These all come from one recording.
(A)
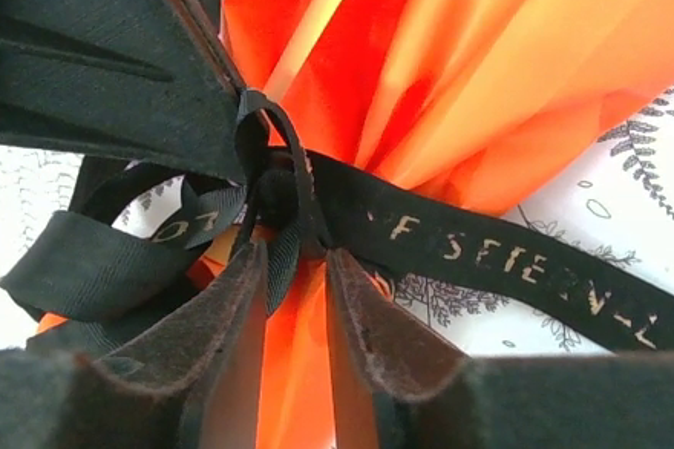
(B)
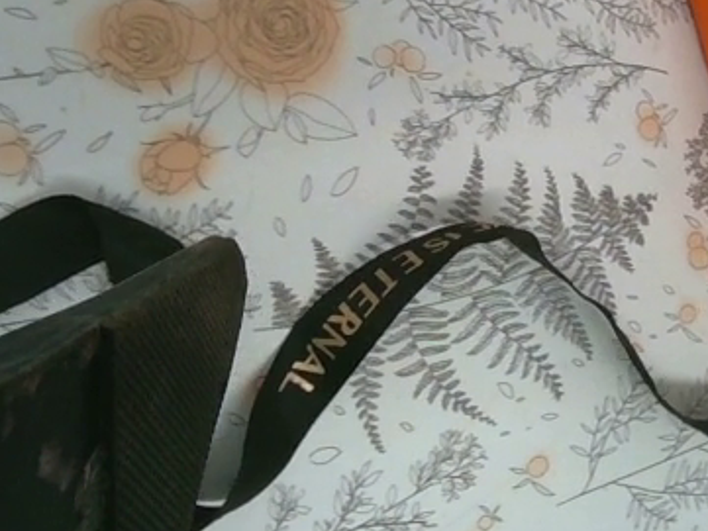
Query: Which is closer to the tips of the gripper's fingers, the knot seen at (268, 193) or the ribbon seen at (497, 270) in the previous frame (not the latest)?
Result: knot
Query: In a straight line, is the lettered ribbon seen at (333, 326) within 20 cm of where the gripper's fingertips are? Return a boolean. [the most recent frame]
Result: True
